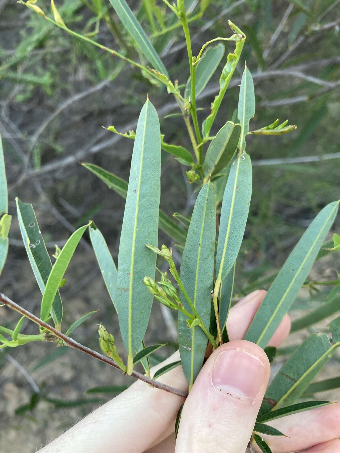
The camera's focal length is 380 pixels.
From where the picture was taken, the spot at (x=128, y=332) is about 0.119 meters away.
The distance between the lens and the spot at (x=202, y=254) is 0.120 meters.
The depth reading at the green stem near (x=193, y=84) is 0.115 meters.
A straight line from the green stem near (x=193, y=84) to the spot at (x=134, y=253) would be 0.054 meters long.
